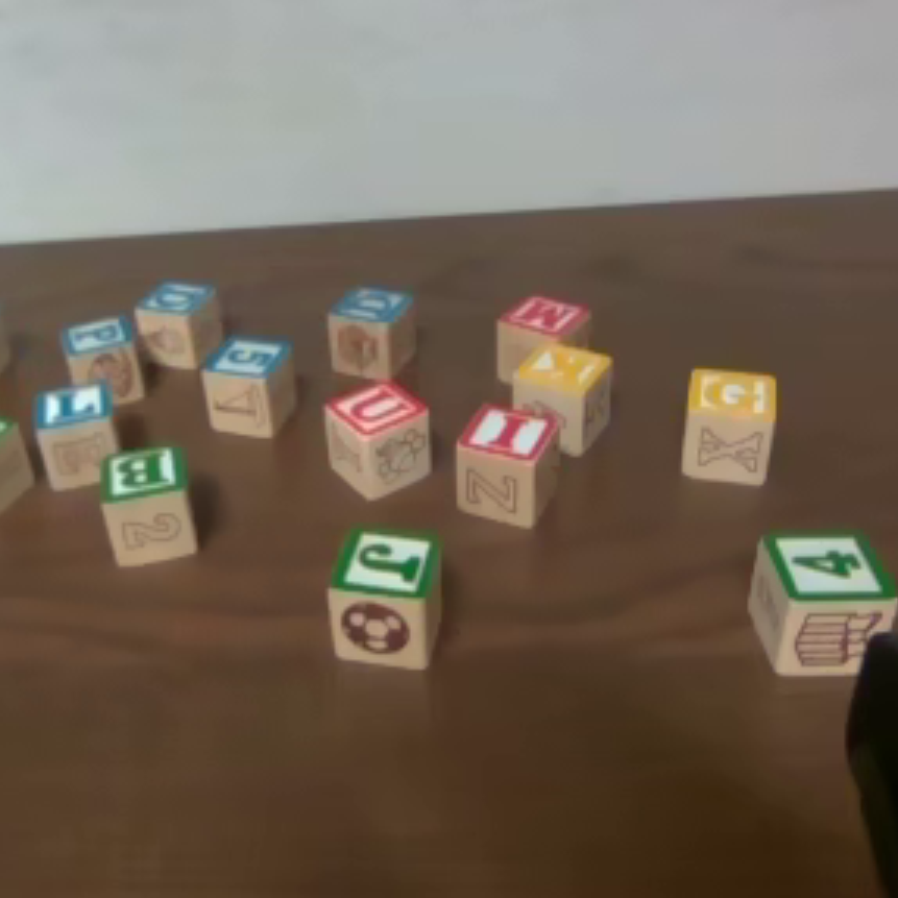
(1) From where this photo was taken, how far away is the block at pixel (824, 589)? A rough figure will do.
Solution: 0.29 m
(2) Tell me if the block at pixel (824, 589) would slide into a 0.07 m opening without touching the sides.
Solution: Yes
